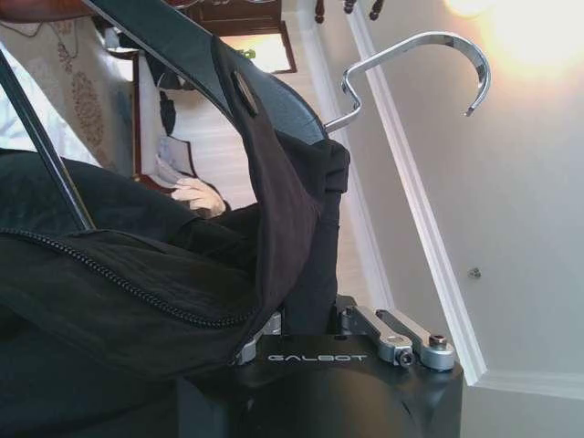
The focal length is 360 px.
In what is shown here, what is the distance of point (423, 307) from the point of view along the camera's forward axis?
3088mm

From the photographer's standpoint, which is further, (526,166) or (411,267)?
(411,267)

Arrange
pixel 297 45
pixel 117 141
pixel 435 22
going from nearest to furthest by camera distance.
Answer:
pixel 435 22
pixel 117 141
pixel 297 45

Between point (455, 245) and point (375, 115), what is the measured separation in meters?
1.498

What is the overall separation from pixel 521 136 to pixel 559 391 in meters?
1.375

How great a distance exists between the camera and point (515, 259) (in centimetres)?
214.7

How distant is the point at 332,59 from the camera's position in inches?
176.74

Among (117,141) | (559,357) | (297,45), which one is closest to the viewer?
(559,357)

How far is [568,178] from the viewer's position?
69.07 inches

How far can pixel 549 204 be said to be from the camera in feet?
6.132

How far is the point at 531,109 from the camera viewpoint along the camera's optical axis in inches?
75.30

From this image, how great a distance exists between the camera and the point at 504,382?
2.259m

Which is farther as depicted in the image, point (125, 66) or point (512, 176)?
point (125, 66)

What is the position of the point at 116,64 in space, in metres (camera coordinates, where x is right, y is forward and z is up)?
(-1.866, 3.859, 1.710)

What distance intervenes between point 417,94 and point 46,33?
2.744 meters

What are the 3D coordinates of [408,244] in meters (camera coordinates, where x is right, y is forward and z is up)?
(1.086, 3.215, -0.206)

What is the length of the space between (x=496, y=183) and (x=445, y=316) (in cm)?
111.1

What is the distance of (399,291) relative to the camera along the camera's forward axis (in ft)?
11.604

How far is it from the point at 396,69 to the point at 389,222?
4.681 feet

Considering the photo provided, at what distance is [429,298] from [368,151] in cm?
165.2

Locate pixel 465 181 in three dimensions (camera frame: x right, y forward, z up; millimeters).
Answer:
(1257, 2510, 283)

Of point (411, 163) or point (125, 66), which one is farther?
point (125, 66)

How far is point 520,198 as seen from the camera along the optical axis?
2053mm
